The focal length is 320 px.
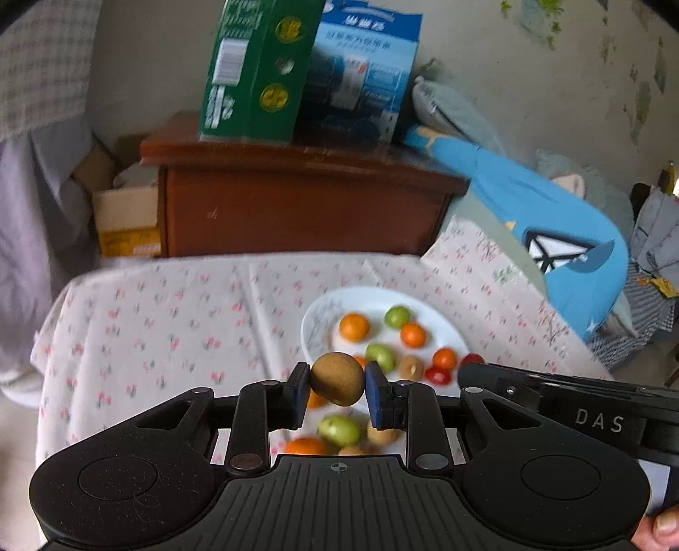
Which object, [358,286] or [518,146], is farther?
[518,146]

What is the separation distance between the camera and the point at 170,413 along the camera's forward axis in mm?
79

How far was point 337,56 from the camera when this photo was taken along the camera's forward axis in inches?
19.68

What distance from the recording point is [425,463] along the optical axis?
0.198ft

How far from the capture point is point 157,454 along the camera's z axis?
0.056m

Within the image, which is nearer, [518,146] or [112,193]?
[112,193]

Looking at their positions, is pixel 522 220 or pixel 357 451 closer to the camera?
pixel 357 451

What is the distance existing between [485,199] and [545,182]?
0.110 m

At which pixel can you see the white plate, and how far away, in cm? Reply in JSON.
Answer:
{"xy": [441, 331], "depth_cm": 39.8}

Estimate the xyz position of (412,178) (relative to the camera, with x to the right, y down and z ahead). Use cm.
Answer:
(10.7, -17.1, 44.1)

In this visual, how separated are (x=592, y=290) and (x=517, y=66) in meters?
0.929

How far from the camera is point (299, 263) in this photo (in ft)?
1.510

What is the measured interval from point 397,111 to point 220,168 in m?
0.398

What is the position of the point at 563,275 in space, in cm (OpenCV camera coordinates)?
(29.3, -2.3, 34.0)

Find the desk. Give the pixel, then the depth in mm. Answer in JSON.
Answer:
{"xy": [141, 334], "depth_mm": 290}

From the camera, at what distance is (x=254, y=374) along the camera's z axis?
29.4cm

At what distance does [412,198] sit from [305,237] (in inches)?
7.21

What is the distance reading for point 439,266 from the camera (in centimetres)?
53.9

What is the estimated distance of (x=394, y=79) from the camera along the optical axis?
519 mm
